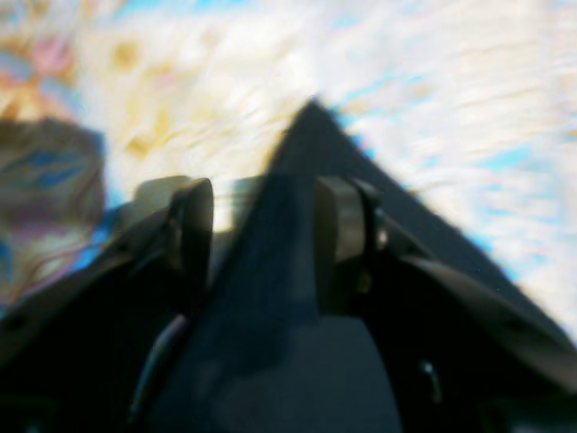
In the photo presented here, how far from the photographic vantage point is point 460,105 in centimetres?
19.3

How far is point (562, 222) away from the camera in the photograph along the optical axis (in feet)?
0.792

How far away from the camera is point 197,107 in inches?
5.05

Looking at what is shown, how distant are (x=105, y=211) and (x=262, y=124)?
0.071 m

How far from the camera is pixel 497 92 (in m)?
0.207

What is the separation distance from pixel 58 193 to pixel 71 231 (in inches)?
0.54

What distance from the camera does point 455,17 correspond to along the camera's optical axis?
18.9 centimetres

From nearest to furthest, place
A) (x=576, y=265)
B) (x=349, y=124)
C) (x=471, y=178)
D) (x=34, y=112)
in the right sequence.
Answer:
1. (x=34, y=112)
2. (x=349, y=124)
3. (x=471, y=178)
4. (x=576, y=265)

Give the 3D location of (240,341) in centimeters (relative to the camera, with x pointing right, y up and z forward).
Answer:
(-2.0, -5.1, 13.3)

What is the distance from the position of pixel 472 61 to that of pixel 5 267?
0.808 ft

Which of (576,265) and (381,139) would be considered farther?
(576,265)

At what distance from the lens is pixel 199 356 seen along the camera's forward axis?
0.126m

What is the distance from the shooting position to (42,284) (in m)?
0.106

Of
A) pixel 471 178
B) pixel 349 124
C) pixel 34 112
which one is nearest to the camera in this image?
pixel 34 112

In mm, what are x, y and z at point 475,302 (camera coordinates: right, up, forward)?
(35, -16, 63)

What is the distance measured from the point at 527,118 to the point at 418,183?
106mm

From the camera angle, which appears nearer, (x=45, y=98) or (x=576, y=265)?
(x=45, y=98)

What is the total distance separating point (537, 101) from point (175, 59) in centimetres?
23.3

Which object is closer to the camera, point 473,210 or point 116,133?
point 116,133

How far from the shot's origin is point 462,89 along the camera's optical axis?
19.3 cm

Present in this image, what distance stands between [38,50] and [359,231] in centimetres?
12.0

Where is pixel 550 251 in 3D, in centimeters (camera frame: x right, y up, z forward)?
(18.4, -2.4, 23.6)

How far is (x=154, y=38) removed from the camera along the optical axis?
12.1cm
